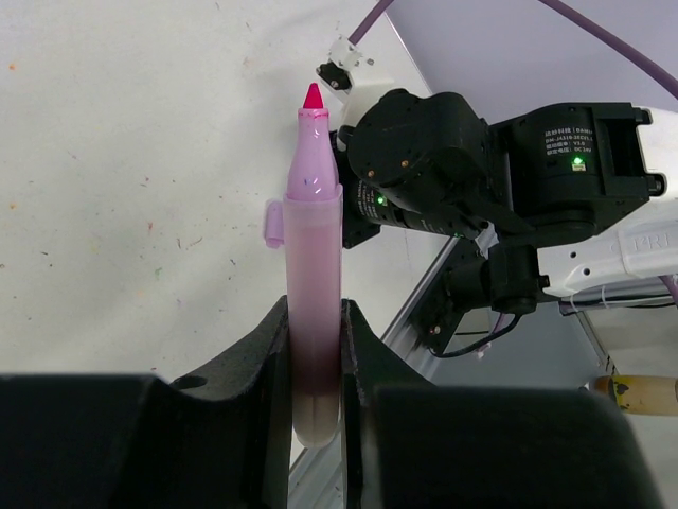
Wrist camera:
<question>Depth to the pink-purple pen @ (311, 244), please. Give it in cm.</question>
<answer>approx. 10.0 cm</answer>
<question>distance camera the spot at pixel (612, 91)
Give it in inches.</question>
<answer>approx. 23.0 in</answer>
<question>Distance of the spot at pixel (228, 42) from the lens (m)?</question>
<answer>approx. 0.437 m</answer>
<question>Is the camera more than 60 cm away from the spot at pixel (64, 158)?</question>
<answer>no</answer>
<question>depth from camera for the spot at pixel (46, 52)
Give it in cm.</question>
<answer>approx. 32.5 cm</answer>
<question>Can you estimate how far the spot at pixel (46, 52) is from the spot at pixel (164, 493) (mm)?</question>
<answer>approx. 408 mm</answer>
